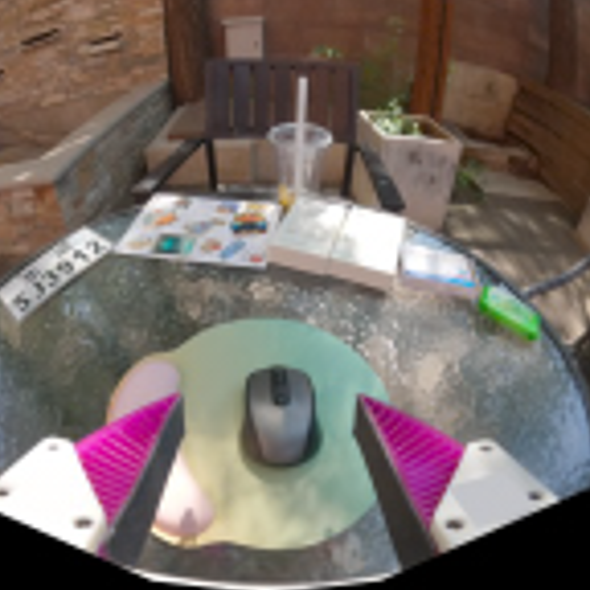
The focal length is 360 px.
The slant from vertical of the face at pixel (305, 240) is 87°.
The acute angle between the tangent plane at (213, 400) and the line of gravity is 88°.
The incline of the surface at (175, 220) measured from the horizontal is 2°.
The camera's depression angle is 45°.
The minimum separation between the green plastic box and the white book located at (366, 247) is 0.109 m.
